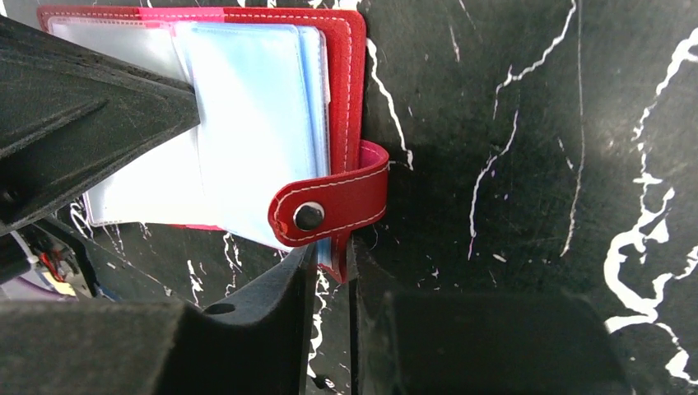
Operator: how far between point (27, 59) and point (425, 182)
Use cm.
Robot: 13.3
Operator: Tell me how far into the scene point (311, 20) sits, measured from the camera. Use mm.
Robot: 115
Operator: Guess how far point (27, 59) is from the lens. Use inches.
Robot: 4.3
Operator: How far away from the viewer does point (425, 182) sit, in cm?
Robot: 12.4
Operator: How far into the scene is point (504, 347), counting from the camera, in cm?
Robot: 3.1
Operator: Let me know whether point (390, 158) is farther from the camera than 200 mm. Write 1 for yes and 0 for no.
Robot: 0
